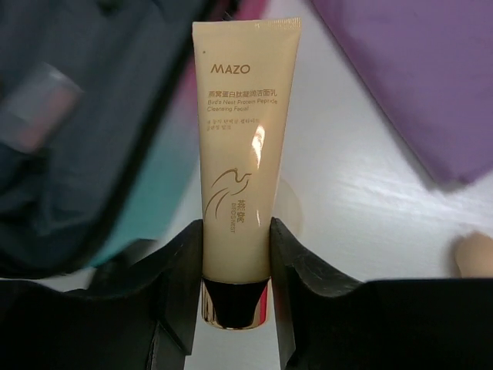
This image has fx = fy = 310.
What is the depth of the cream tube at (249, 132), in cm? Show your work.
True span ≈ 13.6 cm
Endpoints: (246, 21), (256, 326)
Span in pixels = √((256 − 246)² + (326 − 21)²) = 305 px
Distance = focal length × true span ÷ span in pixels = 310 × 13.6 ÷ 305 = 13.8 cm
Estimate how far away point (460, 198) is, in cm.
26.8
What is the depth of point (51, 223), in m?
0.311
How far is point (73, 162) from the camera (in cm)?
34.2
